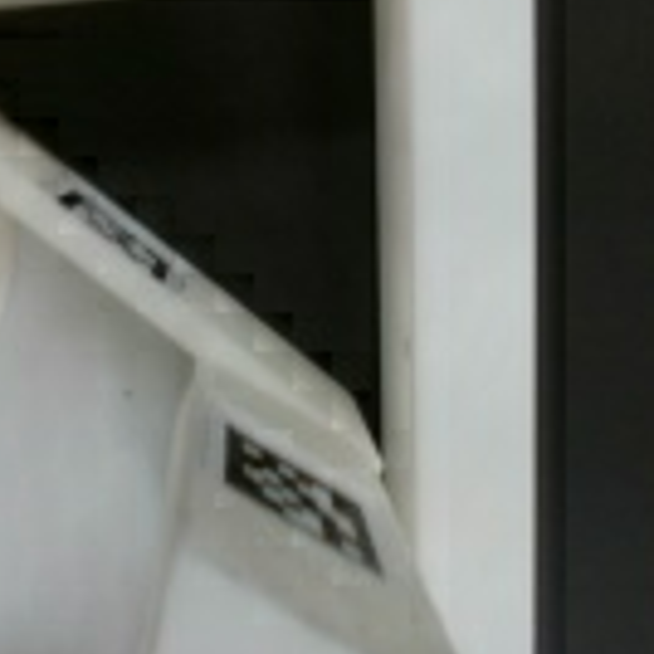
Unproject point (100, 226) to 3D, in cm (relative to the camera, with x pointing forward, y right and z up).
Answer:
(13.8, -4.1, 1.0)

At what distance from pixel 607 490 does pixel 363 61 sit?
73mm

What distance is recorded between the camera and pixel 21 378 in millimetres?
149

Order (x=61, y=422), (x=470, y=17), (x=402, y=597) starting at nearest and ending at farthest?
(x=402, y=597)
(x=470, y=17)
(x=61, y=422)

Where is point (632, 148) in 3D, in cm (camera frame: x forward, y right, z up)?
(16.3, 6.1, 2.0)

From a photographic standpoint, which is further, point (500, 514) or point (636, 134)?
point (636, 134)

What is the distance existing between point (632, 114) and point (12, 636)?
140 mm

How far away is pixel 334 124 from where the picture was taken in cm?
15.5

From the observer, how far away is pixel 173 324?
0.13 metres

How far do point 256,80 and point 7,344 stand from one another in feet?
0.19

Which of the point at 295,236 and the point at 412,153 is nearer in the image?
the point at 412,153

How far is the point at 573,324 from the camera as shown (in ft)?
0.54

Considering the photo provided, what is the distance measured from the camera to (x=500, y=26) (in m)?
0.13

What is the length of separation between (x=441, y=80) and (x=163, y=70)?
5.5 cm

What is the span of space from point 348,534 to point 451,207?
4.3 centimetres

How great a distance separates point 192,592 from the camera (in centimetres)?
6.7

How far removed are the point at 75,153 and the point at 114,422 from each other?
0.03 metres

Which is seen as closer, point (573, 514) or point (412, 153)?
point (412, 153)

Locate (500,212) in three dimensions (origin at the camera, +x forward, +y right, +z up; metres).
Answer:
(0.130, 0.028, 0.011)

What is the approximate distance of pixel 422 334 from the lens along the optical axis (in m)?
0.13

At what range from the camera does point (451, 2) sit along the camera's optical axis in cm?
12.6

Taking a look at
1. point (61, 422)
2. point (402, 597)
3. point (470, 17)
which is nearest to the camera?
point (402, 597)

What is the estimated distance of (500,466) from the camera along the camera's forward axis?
0.13 meters
